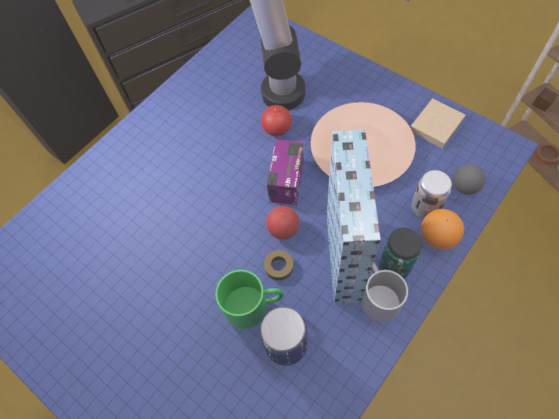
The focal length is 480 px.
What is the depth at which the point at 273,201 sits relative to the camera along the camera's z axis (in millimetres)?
1075

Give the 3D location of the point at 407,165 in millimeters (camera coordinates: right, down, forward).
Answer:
(289, -100, 1080)

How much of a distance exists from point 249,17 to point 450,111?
24.69 inches

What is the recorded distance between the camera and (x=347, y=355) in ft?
3.004

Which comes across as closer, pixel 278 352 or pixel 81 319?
pixel 278 352

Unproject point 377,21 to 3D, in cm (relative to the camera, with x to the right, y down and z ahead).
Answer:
(52.6, -100.5, 256.9)

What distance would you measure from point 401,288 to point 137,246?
1.850ft

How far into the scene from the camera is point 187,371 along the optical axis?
91.9 centimetres

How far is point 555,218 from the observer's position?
1978mm

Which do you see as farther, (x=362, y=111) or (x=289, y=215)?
(x=362, y=111)

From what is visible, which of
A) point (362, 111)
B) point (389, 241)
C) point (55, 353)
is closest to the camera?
point (389, 241)

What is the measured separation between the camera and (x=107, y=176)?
1.140 m

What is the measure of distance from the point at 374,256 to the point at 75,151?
1900mm

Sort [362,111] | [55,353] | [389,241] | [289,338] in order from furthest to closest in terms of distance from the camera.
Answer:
[362,111] → [55,353] → [389,241] → [289,338]

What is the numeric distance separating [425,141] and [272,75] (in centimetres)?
39.0

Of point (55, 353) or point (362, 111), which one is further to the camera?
point (362, 111)

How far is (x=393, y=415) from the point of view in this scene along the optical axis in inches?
65.58

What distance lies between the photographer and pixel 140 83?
77.18 inches

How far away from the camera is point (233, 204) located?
108.4cm

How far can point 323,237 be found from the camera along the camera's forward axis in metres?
1.034

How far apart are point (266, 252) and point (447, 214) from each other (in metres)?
0.378

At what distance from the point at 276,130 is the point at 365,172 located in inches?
16.54

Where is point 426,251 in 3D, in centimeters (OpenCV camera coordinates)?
(30.8, 8.9, 100.5)
